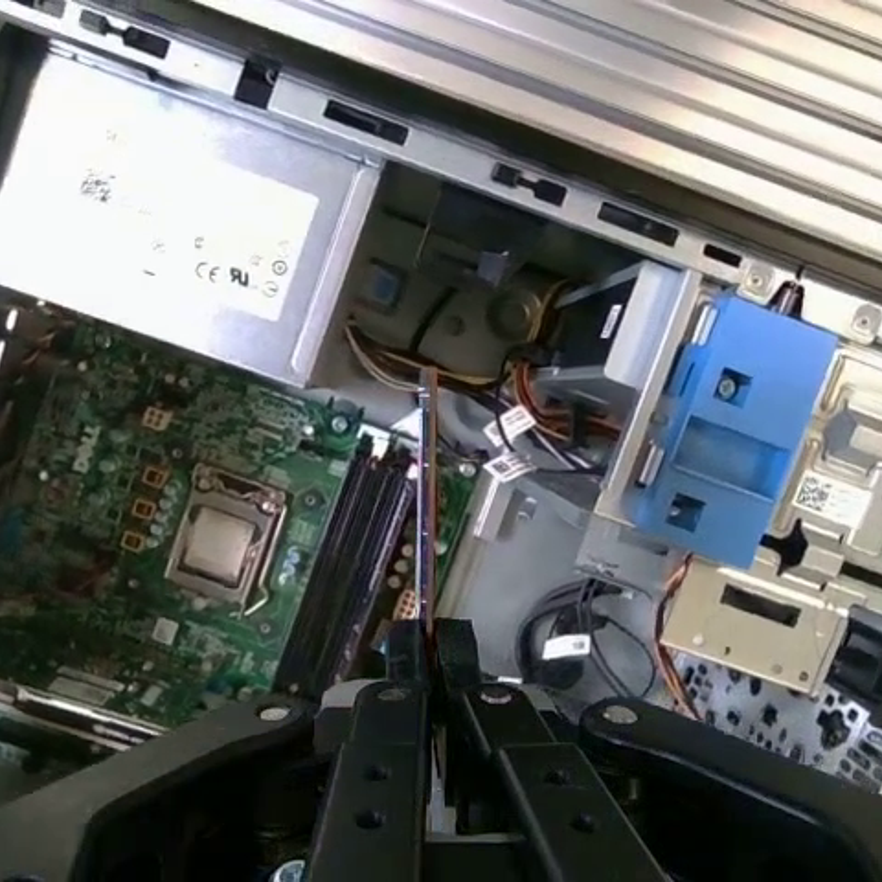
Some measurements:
<question>Moving the green motherboard at (177, 486) the least distance sideways to touch a side border, which border, left or right, would it touch?
A) left
B) right</question>
<answer>A</answer>
<question>Swinging the camera right or left: which one points it more away from the blue drive bracket at (745, 386)?
A) right
B) left</question>
<answer>B</answer>
<question>To centre the blue drive bracket at (745, 386) in the photo, should the blue drive bracket at (745, 386) be slid left or right, as seen from the camera?
A) left
B) right</question>
<answer>A</answer>
<question>With the gripper at the image centre, which of its sides is more likely to bump the green motherboard at (177, 486), right or left?
A) right
B) left</question>
<answer>B</answer>
